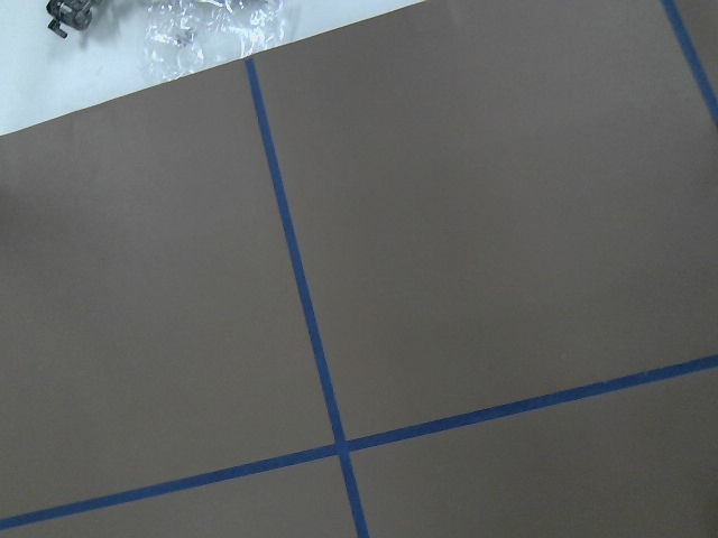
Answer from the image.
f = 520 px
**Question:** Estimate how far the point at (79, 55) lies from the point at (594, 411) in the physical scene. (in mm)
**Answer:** I'd say 708 mm.

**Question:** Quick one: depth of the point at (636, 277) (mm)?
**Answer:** I'd estimate 450 mm.

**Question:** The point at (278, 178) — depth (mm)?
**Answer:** About 507 mm.

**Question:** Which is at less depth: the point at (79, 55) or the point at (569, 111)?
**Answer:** It looks like the point at (569, 111) is nearer.

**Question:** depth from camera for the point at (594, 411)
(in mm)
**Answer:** The depth is 440 mm.

